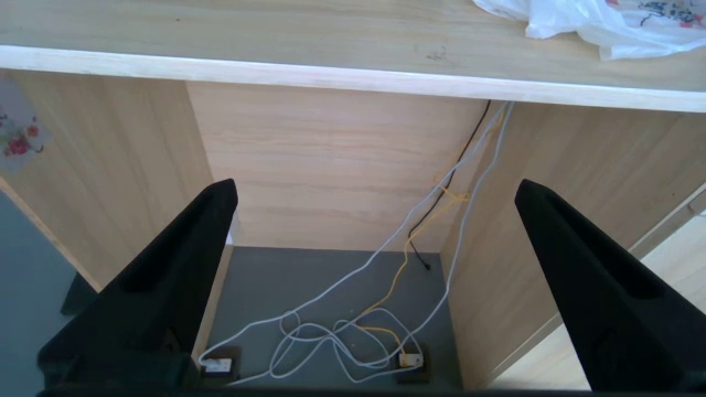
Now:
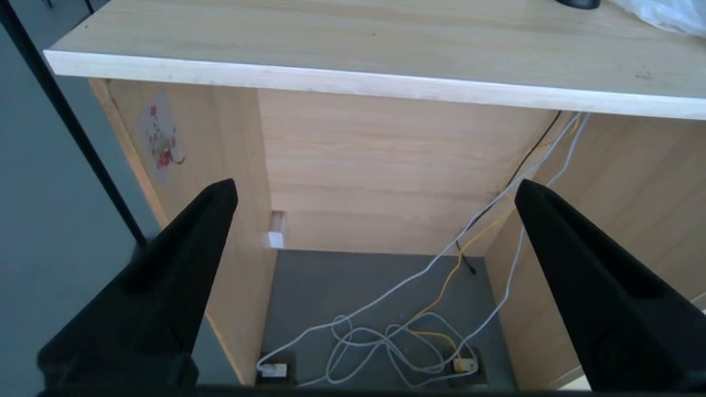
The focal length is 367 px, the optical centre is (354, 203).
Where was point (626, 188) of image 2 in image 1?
[541, 178]
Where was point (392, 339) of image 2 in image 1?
[338, 334]
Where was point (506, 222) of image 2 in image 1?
[456, 217]
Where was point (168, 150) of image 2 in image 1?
[20, 139]
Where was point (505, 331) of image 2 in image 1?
[454, 327]
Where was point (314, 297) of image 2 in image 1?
[265, 292]
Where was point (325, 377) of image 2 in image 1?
[269, 372]
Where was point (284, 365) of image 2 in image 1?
[228, 360]
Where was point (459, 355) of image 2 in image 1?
[403, 350]
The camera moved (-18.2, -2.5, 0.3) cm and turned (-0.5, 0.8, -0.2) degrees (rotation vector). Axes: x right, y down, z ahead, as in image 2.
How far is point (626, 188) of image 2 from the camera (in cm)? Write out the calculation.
In image 1: (541, 178)
Lens distortion: small
Without the rotation = (541, 178) rotated by (0.5, -0.8, 0.2) degrees = (535, 176)
Shift in x = 535 - 626 = -91 px
Pixels from centre = 535 - 354 = 181 px
Depth = (focal length * move right - pixels from centre * move ahead) / shift = (367 * (-18.2) - 181 * 0.3) / (-91) = (-6679.4 - 54.3) / (-91) = -6733.7 / (-91) = 74.0 cm
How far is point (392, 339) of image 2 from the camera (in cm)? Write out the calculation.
In image 1: (338, 334)
Lens distortion: small
Without the rotation = (338, 334) rotated by (0.5, -0.8, 0.2) degrees = (332, 330)
Shift in x = 332 - 392 = -60 px
Pixels from centre = 332 - 354 = -22 px
Depth = (focal length * move right - pixels from centre * move ahead) / shift = (367 * (-18.2) - (-22) * 0.3) / (-60) = (-6679.4 - (-6.6)) / (-60) = -6672.8 / (-60) = 111.2 cm
